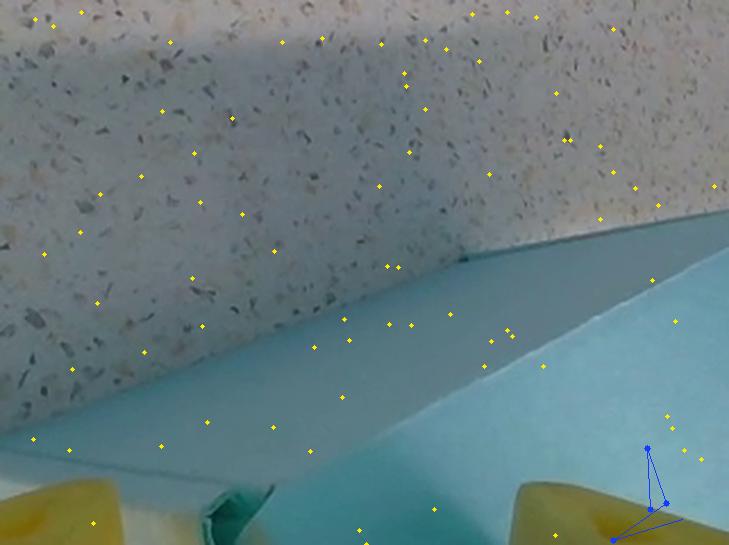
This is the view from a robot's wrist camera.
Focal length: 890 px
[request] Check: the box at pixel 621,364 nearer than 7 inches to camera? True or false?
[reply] true
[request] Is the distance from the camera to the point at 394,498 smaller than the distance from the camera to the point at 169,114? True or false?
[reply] true
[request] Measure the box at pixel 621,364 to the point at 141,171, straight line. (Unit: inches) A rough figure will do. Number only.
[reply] 5
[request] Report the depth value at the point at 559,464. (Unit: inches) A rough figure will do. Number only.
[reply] 4
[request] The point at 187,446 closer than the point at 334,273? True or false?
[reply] true
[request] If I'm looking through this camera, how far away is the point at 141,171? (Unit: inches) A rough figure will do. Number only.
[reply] 8
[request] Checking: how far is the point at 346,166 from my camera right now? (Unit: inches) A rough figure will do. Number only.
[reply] 9
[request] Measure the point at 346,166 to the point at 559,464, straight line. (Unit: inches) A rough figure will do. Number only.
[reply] 6
